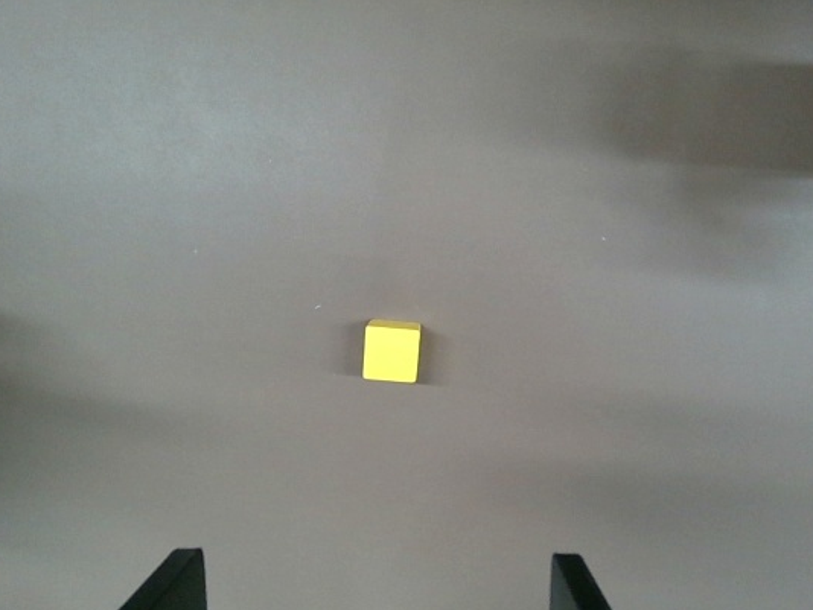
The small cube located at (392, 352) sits 54.5 centimetres from the camera.
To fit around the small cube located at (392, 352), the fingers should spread 5.5 centimetres.
